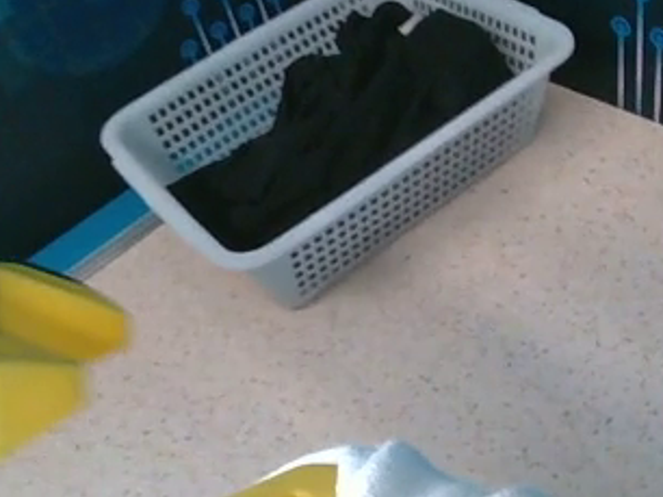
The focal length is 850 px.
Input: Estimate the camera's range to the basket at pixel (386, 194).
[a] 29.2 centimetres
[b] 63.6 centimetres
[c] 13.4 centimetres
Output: [b] 63.6 centimetres
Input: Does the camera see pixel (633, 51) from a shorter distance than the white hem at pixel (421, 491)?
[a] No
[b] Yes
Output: [a] No
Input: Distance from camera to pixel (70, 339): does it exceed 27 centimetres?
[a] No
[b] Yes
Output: [b] Yes
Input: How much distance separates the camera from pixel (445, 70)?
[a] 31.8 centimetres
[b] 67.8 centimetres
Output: [b] 67.8 centimetres
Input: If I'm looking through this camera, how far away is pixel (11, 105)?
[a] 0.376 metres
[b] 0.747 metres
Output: [b] 0.747 metres
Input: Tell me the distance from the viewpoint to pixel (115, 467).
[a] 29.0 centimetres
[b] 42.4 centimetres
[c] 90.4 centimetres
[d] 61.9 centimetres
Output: [d] 61.9 centimetres
